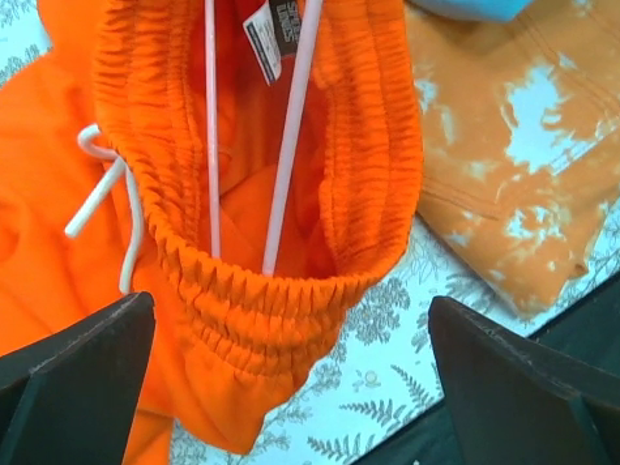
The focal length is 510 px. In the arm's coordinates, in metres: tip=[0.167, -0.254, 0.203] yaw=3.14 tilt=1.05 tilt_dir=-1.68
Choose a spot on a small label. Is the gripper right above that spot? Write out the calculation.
Small label: at (276, 33)
Where the gripper would land: (284, 308)
Error right in the image ≈ 0.006 m
Error up in the image ≈ 0.137 m
Image right, in the arm's axes = (cos(yaw), sin(yaw)) = (cos(3.14), sin(3.14)) = (-1.000, 0.002)
Image up, in the arm's axes = (-sin(yaw), cos(yaw)) = (-0.002, -1.000)
Move = error right · image right + error up · image up = 0.006 · (-1.000, 0.002) + 0.137 · (-0.002, -1.000) = (-0.006, -0.137) m
Goal = tip + move = (0.167, -0.254) + (-0.006, -0.137) = (0.161, -0.391) m
Length of the move = √((-0.006)² + (-0.137)²) = 0.137 m
Lined up (within 0.02 m)? 0.137 ≥ 0.02, so no
